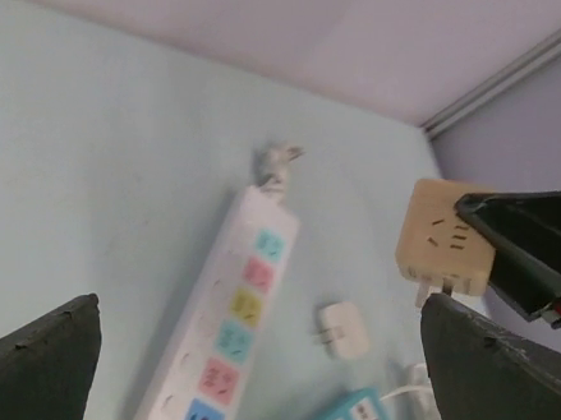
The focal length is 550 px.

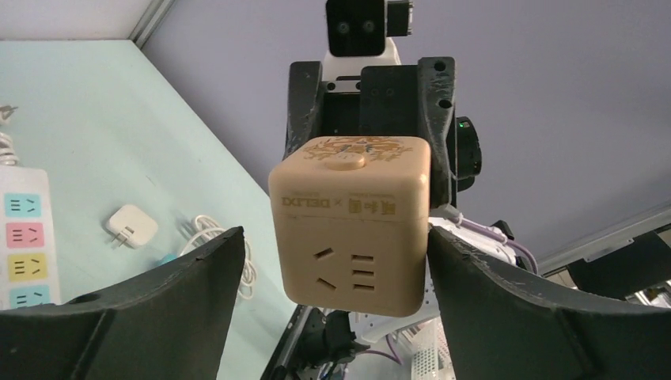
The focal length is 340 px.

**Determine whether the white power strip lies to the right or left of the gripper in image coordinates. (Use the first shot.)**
left

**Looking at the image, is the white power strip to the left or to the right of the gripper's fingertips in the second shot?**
left

